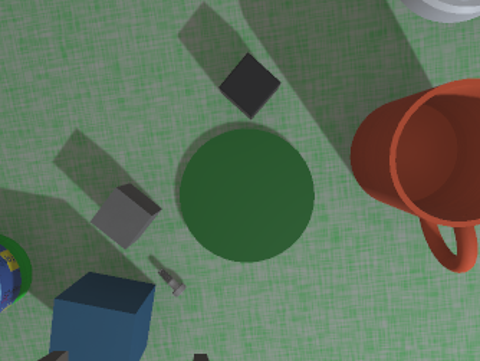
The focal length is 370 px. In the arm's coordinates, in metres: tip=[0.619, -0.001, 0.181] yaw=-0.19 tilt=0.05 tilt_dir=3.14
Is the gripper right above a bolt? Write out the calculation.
Bolt: pixel (173, 282)
Spot straight below the gripper: (189, 256)
Error right in the picture ≈ -0.011 m
Error up in the picture ≈ -0.019 m
Picture right, in the arm's axes = (cos(yaw), sin(yaw)) = (cos(-0.19), sin(-0.19)) = (0.982, -0.189)
Picture up, in the arm's axes = (-sin(yaw), cos(yaw)) = (0.189, 0.982)
Move = error right · picture right + error up · picture up = -0.011 · (0.982, -0.189) + (-0.019) · (0.189, 0.982) = (-0.014, -0.017) m
Goal = tip + move = (0.619, -0.001) + (-0.014, -0.017) = (0.605, -0.018) m
Length of the move = √((-0.014)² + (-0.017)²) = 0.022 m
Lined up (within 0.02 m)? 0.022 ≥ 0.02, so no
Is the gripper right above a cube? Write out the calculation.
Cube: pixel (125, 215)
Spot straight below the gripper: (189, 256)
Error right in the picture ≈ -0.039 m
Error up in the picture ≈ 0.036 m
Picture right, in the arm's axes = (cos(yaw), sin(yaw)) = (cos(-0.19), sin(-0.19)) = (0.982, -0.189)
Picture up, in the arm's axes = (-sin(yaw), cos(yaw)) = (0.189, 0.982)
Move = error right · picture right + error up · picture up = -0.039 · (0.982, -0.189) + 0.036 · (0.189, 0.982) = (-0.031, 0.043) m
Goal = tip + move = (0.619, -0.001) + (-0.031, 0.043) = (0.588, 0.042) m
Length of the move = √((-0.031)² + 0.043²) = 0.053 m
Lined up (within 0.02 m)? 0.053 ≥ 0.02, so no
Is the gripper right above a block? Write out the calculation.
Block: pixel (249, 85)
Spot straight below the gripper: (189, 256)
Error right in the picture ≈ 0.042 m
Error up in the picture ≈ 0.121 m
Picture right, in the arm's axes = (cos(yaw), sin(yaw)) = (cos(-0.19), sin(-0.19)) = (0.982, -0.189)
Picture up, in the arm's axes = (-sin(yaw), cos(yaw)) = (0.189, 0.982)
Move = error right · picture right + error up · picture up = 0.042 · (0.982, -0.189) + 0.121 · (0.189, 0.982) = (0.064, 0.111) m
Goal = tip + move = (0.619, -0.001) + (0.064, 0.111) = (0.683, 0.110) m
Length of the move = √(0.064² + 0.111²) = 0.128 m
Lined up (within 0.02 m)? 0.128 ≥ 0.02, so no
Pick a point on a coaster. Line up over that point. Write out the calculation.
Coaster: pixel (246, 194)
Spot straight below the gripper: (189, 256)
Error right in the picture ≈ 0.043 m
Error up in the picture ≈ 0.049 m
Picture right, in the arm's axes = (cos(yaw), sin(yaw)) = (cos(-0.19), sin(-0.19)) = (0.982, -0.189)
Picture up, in the arm's axes = (-sin(yaw), cos(yaw)) = (0.189, 0.982)
Move = error right · picture right + error up · picture up = 0.043 · (0.982, -0.189) + 0.049 · (0.189, 0.982) = (0.051, 0.040) m
Goal = tip + move = (0.619, -0.001) + (0.051, 0.040) = (0.670, 0.039) m
Length of the move = √(0.051² + 0.040²) = 0.065 m
Lined up already (within 0.02 m)? 0.065 ≥ 0.02, so no
